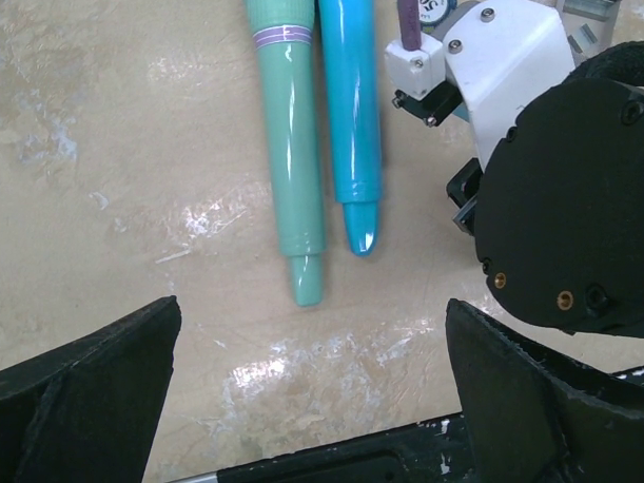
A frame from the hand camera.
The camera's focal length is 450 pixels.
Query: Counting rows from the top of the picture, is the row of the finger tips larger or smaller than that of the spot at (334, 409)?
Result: smaller
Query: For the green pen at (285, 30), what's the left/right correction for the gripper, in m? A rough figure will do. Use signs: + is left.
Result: 0.02
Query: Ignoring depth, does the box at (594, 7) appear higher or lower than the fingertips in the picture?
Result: higher
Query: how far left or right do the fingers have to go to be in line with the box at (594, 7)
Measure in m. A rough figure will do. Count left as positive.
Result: -0.18
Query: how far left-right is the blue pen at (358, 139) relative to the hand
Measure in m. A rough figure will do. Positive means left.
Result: -0.02
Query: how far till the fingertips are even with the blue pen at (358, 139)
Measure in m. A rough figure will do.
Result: 0.15
